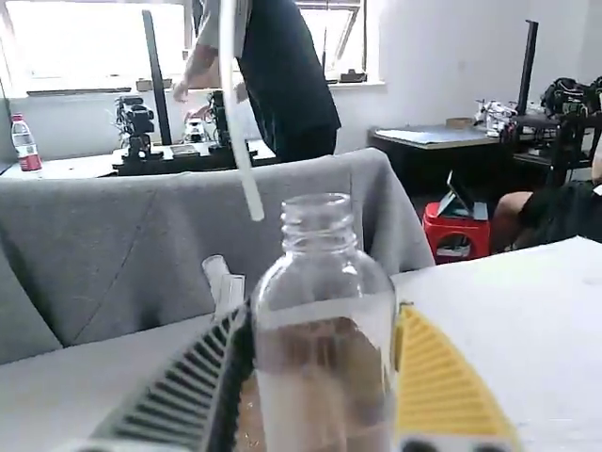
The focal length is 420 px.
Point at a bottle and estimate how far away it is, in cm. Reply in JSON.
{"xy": [323, 303], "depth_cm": 11.0}
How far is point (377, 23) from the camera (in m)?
2.350
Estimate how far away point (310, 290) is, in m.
0.111
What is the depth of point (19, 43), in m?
1.834
